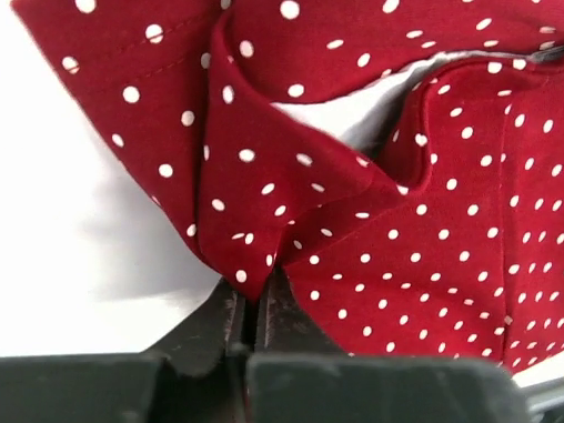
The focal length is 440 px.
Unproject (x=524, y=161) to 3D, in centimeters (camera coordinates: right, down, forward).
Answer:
(8.2, -1.7, 14.7)

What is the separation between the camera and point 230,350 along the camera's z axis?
0.08 m

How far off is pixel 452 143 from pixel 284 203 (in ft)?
0.19

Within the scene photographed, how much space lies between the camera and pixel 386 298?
16.2cm

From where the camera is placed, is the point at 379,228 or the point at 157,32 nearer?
the point at 157,32

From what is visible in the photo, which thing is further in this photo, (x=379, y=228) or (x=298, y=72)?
(x=379, y=228)

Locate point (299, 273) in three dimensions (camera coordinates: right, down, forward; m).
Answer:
(0.006, 0.021, 0.143)

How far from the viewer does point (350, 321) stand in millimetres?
159

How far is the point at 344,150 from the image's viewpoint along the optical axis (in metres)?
0.11

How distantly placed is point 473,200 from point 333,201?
0.192ft

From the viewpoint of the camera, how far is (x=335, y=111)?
118 mm

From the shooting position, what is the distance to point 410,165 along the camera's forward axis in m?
0.12

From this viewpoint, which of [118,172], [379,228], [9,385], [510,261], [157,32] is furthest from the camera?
[510,261]

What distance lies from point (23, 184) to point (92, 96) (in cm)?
3.0

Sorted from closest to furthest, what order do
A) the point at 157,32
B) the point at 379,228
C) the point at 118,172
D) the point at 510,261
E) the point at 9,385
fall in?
the point at 9,385
the point at 157,32
the point at 118,172
the point at 379,228
the point at 510,261

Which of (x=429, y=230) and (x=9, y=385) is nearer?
(x=9, y=385)

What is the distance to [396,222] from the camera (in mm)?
141

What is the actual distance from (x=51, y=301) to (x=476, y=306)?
0.16 metres

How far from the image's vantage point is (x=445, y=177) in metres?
0.14

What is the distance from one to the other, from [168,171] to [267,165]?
1.01 inches

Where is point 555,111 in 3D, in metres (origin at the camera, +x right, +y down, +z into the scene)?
(0.089, -0.032, 0.142)

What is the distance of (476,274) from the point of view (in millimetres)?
166

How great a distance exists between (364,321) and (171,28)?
0.391 ft
